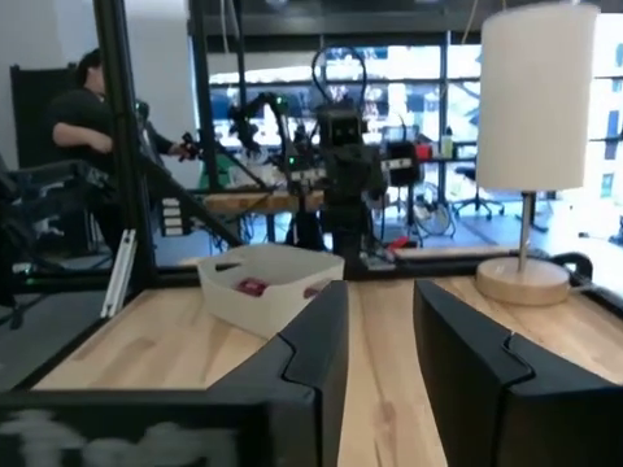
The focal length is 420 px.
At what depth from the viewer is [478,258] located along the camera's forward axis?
778mm

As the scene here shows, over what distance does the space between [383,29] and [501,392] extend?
15.234 ft

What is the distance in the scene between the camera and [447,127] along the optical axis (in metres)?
4.310

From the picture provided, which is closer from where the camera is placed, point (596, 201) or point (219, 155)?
point (219, 155)

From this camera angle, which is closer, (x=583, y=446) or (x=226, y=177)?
(x=583, y=446)

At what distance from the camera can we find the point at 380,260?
77.1cm

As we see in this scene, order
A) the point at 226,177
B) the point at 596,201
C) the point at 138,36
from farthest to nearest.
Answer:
1. the point at 596,201
2. the point at 138,36
3. the point at 226,177

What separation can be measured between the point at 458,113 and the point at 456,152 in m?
0.416

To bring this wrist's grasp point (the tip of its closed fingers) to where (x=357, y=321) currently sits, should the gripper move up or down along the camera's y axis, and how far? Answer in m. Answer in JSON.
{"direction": "down", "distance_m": 0.106}

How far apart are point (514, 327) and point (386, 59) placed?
417.8 cm

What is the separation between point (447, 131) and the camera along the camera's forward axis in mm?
4315

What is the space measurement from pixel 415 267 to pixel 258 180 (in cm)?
130.4

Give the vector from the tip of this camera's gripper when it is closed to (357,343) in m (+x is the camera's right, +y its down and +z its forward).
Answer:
(0.039, 0.121, 0.424)

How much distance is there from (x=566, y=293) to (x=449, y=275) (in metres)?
0.193

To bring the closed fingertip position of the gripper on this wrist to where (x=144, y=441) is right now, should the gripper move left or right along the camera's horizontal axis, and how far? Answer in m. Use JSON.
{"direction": "left", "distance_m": 0.034}

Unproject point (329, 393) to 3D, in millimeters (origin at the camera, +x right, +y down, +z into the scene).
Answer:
(3, 24, 63)

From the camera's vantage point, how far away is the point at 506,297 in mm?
612

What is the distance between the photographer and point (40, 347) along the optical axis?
2.432 m

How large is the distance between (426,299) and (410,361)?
1.384 feet

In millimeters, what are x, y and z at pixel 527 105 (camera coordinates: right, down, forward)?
(294, -174, 546)

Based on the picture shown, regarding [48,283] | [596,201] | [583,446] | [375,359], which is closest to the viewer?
[583,446]

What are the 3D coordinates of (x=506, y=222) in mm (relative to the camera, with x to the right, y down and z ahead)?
(2095, -119, 4343)

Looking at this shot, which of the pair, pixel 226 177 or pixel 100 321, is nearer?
pixel 100 321

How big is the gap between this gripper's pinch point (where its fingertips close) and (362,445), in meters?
0.301

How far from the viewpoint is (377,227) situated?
764 millimetres

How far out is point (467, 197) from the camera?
14.604ft

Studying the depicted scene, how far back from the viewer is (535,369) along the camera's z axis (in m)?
0.060
